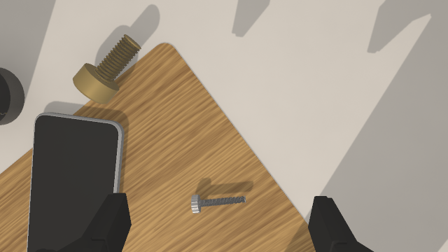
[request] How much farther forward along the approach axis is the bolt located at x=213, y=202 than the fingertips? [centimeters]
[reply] 6.4 cm
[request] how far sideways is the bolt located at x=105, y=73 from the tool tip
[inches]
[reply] 3.4 in left
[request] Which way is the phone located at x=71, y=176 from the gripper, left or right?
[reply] Left
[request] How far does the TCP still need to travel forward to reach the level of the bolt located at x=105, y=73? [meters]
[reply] 0.099 m
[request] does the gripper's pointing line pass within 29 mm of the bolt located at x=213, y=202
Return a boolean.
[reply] False
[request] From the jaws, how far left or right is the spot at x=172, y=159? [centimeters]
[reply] 4.0 cm left
